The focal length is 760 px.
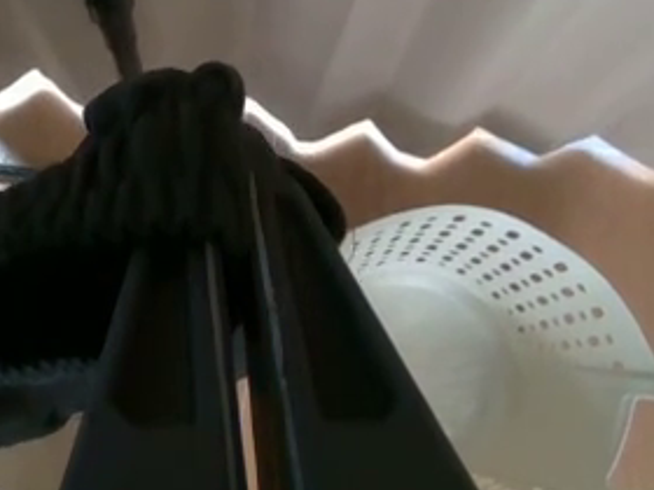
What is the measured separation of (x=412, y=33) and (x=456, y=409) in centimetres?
60.4

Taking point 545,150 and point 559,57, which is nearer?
point 559,57

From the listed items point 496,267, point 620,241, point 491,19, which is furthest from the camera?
point 620,241

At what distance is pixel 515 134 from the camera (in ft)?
4.424

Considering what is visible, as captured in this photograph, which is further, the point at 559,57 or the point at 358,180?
the point at 358,180

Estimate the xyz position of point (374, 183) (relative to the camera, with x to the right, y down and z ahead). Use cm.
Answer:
(7.9, -10.9, 137.4)

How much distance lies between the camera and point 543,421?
1.180m

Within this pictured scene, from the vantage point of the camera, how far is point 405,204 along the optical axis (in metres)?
1.370

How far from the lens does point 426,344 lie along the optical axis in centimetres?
130.8

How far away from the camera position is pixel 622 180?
4.768ft

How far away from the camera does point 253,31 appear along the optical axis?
1086 millimetres

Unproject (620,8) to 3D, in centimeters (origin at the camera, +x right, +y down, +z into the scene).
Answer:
(31.3, -26.0, 89.6)

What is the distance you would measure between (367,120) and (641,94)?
1.361 ft

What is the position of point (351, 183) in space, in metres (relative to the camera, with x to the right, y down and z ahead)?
(0.039, -0.109, 1.367)

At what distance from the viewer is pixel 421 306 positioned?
1.318 metres

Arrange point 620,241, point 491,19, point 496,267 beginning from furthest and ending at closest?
point 620,241 → point 496,267 → point 491,19

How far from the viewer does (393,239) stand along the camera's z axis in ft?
3.636

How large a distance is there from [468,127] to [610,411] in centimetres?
45.4

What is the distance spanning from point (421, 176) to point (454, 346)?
30.0 centimetres

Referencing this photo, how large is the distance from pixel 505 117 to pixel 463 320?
0.335 metres

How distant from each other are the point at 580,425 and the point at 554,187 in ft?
1.574

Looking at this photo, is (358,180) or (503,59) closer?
(503,59)

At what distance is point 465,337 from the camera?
1.317m
